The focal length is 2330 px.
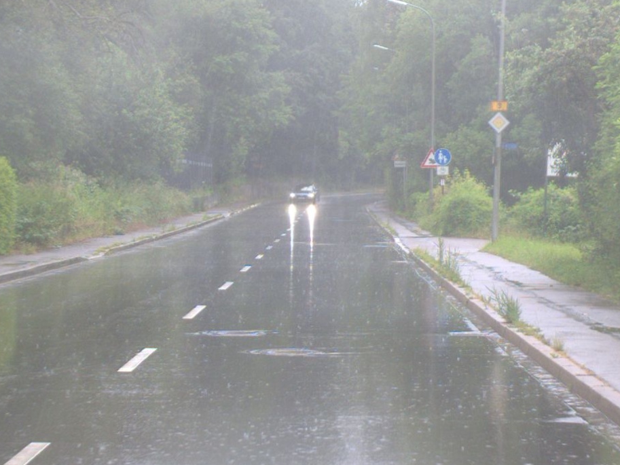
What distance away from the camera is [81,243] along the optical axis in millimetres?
58418

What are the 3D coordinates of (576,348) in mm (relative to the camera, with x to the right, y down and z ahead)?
(2479, 1072, 21572)

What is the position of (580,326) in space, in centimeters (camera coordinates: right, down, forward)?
(298, 102, 2558)

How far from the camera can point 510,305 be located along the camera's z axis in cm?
3016

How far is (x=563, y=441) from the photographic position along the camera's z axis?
4243cm

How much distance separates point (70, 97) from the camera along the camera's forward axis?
6637 centimetres

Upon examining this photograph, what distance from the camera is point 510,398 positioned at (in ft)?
194

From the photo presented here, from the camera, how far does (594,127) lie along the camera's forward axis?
140 feet

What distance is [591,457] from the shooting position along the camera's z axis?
42.4 meters

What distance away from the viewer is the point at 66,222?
5854cm

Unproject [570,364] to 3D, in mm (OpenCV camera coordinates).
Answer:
(2288, 1146, 20365)

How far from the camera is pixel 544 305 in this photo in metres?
27.0
